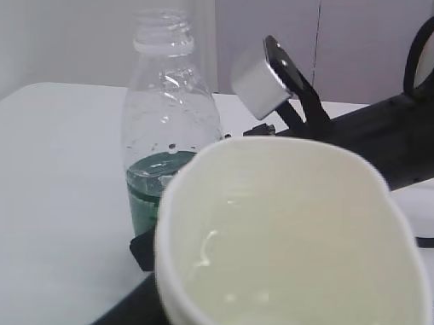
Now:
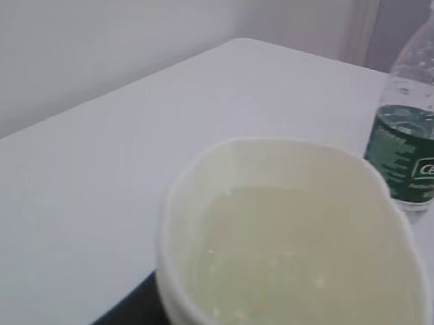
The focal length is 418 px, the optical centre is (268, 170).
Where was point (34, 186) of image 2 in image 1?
out of view
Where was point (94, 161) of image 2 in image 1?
out of view
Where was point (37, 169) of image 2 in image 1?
out of view
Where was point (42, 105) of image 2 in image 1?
out of view
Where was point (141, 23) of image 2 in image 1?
out of view
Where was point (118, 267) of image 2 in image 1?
out of view
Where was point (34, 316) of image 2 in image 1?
out of view
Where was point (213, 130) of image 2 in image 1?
out of view
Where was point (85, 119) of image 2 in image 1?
out of view
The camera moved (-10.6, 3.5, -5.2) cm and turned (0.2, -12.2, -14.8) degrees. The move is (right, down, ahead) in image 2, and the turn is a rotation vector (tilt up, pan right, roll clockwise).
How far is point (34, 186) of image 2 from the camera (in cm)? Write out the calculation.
In image 1: out of view, so can't triangulate
Depth by eye ≈ 31.0 cm
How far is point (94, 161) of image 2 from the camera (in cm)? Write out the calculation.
In image 1: out of view, so can't triangulate
Depth by eye ≈ 34.5 cm
